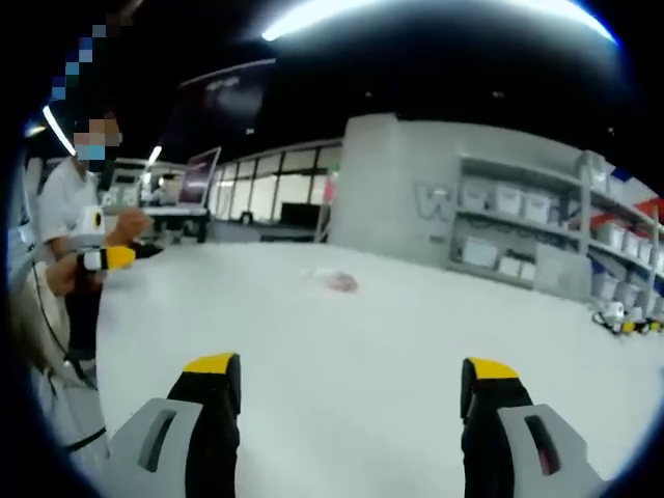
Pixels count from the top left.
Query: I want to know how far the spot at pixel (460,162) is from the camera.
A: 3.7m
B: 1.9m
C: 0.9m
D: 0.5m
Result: B
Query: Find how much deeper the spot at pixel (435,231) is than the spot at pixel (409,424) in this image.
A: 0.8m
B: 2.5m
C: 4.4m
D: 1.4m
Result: B
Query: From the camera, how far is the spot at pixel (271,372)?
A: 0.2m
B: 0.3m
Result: A
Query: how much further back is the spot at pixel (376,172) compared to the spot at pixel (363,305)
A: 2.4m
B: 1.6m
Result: A
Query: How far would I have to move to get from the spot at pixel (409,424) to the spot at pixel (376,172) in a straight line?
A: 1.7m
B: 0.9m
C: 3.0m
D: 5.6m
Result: C
